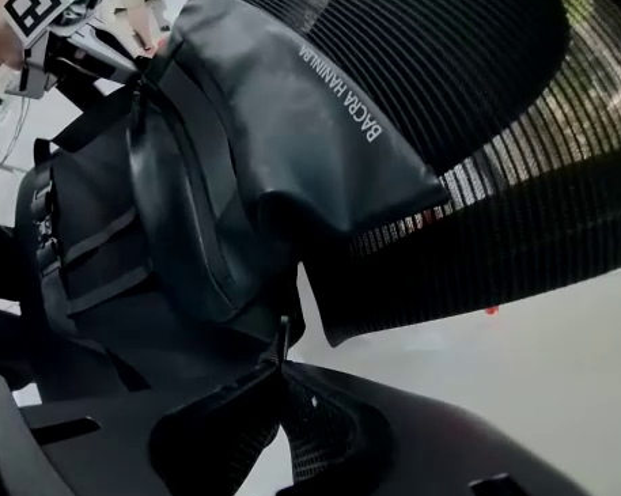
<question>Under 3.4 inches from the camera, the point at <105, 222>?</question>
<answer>no</answer>
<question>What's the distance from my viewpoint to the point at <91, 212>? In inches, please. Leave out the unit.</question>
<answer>7.8</answer>
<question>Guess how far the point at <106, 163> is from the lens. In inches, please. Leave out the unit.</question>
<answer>8.5</answer>
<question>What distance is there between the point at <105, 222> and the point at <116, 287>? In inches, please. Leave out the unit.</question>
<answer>4.0</answer>
